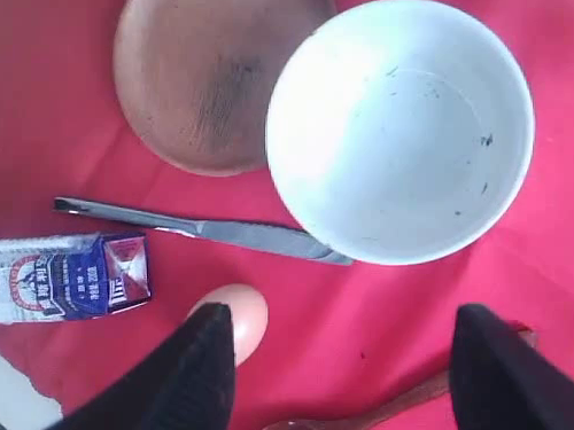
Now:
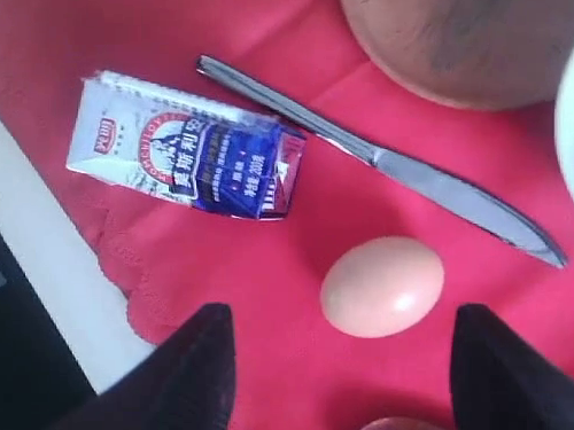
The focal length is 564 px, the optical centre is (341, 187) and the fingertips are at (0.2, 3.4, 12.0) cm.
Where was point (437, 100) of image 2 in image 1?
[221, 174]
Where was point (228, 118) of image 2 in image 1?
[63, 246]
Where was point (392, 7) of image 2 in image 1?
[170, 116]
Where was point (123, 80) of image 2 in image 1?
out of view
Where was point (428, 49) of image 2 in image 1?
[206, 138]
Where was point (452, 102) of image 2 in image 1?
[231, 172]
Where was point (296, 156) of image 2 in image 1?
[138, 251]
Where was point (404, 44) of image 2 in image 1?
[188, 140]
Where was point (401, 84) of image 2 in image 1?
[192, 172]
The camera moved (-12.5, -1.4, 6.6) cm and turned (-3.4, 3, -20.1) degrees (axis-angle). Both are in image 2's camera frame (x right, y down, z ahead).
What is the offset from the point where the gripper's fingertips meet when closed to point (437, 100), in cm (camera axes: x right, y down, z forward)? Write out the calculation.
In image 1: (221, 174)
Lens distortion: small
Without the rotation = (221, 174) rotated by (3.4, -3, 20.1) degrees = (208, 94)
Shift in x = 208 - 437 = -229 px
Pixels from centre = 208 - 341 = -133 px
Depth = (focal length * move right - pixels from centre * move ahead) / shift = (564 * (-12.5) - (-133) * 6.6) / (-229) = (-7050 - (-877.8)) / (-229) = -6172.2 / (-229) = 27.0 cm
Right of the camera = (x - centre x) * depth / focal length = (437 - 341) * 27.0 / 564 = 4.6 cm
Down from the camera = (y - centre y) * depth / focal length = (100 - 187) * 27.0 / 564 = -4.2 cm
Offset = (right, down, depth) - fingertips = (4.6, -4.2, 27.0) - (0.2, 3.4, 12.0) = (4.4, -7.6, 15.0) cm
If I closed now, would that point be between the fingertips? no
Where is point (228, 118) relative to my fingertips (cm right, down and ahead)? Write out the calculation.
In image 1: (63, 246)
Lens distortion: small
Without the rotation = (63, 246) rotated by (3.4, -3, 20.1) degrees = (28, 107)
Shift in x = 28 - 228 = -200 px
Pixels from centre = 28 - 341 = -313 px
Depth = (focal length * move right - pixels from centre * move ahead) / shift = (564 * (-12.5) - (-313) * 6.6) / (-200) = (-7050 - (-2065.8)) / (-200) = -4984.2 / (-200) = 24.9 cm
Right of the camera = (x - centre x) * depth / focal length = (228 - 341) * 24.9 / 564 = -5.0 cm
Down from the camera = (y - centre y) * depth / focal length = (118 - 187) * 24.9 / 564 = -3.0 cm
Offset = (right, down, depth) - fingertips = (-5.0, -3.0, 24.9) - (0.2, 3.4, 12.0) = (-5.2, -6.4, 12.9) cm
If I closed now, would that point be between the fingertips? no
